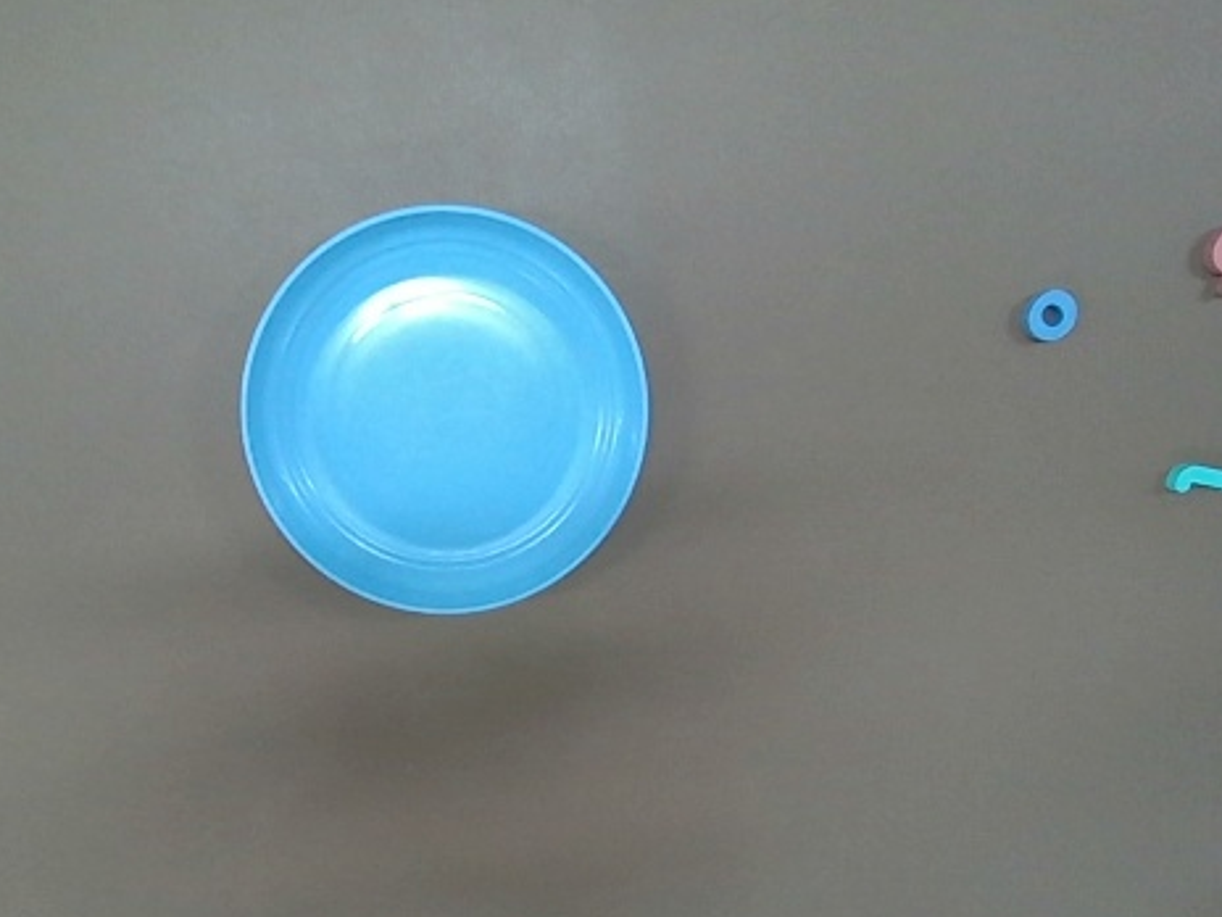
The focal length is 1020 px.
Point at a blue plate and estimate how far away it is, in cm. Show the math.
Position in the image: (449, 404)
Opposite edges: (445, 206), (445, 612)
Span in the image = 612 − 206 = 406 px
Actual span ≈ 19.6 cm
Depth = focal length × actual span / span in the image = 1020 × 19.6 / 406 = 49.2 cm
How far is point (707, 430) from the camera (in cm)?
52.4
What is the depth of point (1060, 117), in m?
0.491
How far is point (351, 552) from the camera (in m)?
0.518
